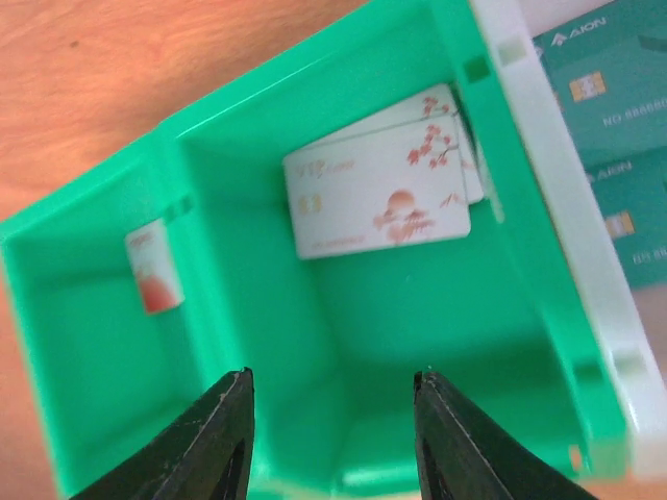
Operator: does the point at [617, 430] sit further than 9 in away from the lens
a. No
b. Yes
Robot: a.
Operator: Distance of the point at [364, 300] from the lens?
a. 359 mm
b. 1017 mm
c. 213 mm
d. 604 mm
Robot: c.
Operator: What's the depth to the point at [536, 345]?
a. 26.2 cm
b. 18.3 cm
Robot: b.
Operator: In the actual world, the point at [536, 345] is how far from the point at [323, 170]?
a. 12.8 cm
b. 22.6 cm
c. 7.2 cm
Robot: a.
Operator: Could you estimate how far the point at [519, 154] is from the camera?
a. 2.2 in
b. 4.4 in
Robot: b.
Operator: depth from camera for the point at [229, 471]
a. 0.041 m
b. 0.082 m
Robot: b.
